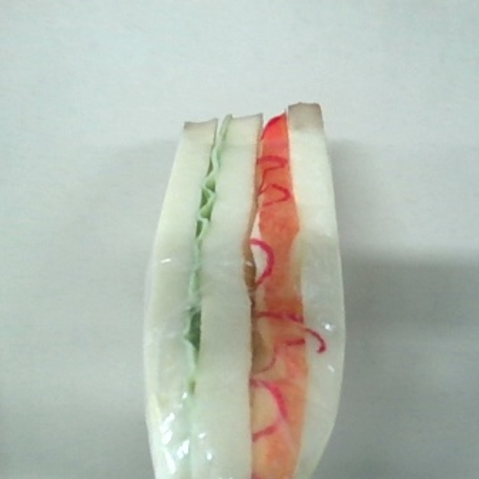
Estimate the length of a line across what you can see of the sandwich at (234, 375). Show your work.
Physical size ≈ 4.7 cm
Opposite edges: (144, 375), (342, 375)
Apparent size = 342 - 144 = 198 px
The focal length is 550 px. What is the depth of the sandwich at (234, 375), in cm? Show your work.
Distance = focal length × physical size / apparent size = 550 × 4.7 / 198 = 13.1 cm
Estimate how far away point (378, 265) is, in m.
0.239
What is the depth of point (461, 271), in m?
0.239
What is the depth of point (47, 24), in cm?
21.4
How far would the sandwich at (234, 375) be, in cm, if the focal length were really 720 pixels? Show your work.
Distance = focal length × physical size / apparent size = 720 × 4.7 / 198 = 17.1 cm
